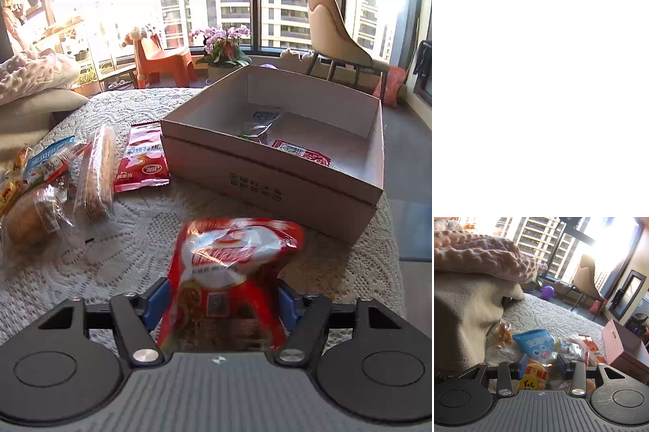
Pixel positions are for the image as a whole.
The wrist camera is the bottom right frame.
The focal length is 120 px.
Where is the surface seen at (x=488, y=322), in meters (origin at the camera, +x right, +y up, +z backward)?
(-0.088, 0.004, -0.194)

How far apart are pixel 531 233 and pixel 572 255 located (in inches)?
32.86

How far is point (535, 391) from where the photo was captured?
0.061 meters

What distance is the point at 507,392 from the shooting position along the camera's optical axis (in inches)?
2.36

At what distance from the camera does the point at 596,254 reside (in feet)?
6.099

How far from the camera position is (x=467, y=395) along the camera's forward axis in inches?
1.94

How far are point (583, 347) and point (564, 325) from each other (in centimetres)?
12.0

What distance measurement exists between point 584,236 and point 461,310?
2.259 meters

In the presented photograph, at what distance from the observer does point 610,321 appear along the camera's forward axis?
0.423m

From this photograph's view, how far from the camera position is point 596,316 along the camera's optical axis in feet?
7.145

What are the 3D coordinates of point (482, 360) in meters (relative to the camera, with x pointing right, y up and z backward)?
(-0.089, -0.055, -0.169)

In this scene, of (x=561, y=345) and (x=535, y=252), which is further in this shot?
(x=535, y=252)

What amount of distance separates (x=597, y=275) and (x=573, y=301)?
0.811 m

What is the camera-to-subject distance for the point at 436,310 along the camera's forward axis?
0.089 m

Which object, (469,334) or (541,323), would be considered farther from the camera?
(541,323)

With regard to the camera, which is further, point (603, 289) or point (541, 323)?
point (603, 289)

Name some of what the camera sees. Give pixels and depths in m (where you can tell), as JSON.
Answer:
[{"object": "yellow rice cracker pack", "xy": [535, 378], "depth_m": 0.172}, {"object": "pink box", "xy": [627, 349]}, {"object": "blue snack bag", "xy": [536, 345], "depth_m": 0.248}]

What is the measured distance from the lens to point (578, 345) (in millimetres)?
267
